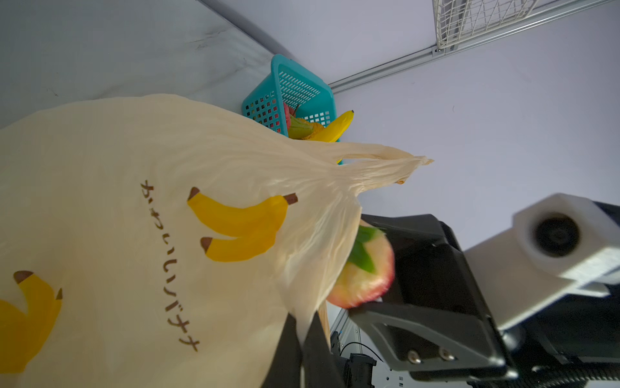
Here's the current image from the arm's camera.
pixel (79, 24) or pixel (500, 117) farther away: pixel (500, 117)
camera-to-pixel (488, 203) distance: 634 mm
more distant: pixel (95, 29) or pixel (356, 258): pixel (95, 29)
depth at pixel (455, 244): 170 mm
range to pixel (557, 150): 558 mm
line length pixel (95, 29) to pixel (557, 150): 928 mm
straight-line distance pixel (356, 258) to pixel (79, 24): 329 mm
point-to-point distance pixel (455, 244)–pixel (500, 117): 647 mm
